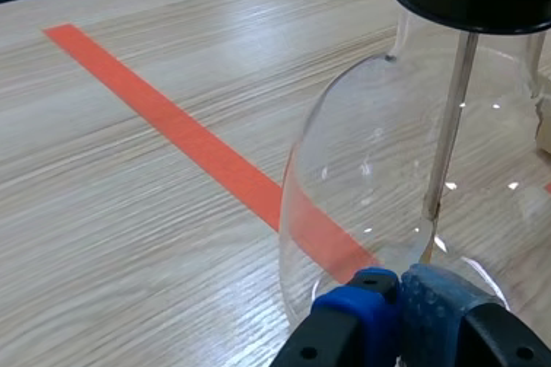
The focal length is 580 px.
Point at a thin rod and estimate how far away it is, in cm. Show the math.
Position in the image: (468, 40)
Edges: (429, 220), (469, 32)
Apparent span = √((469 - 429)² + (220 - 32)²) = 192 px
Actual span ≈ 4.3 cm
Depth = focal length · actual span / apparent span = 580 · 4.3 / 192 = 13.0 cm
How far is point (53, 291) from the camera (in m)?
0.215
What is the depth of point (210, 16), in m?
0.397
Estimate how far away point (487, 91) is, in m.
0.132
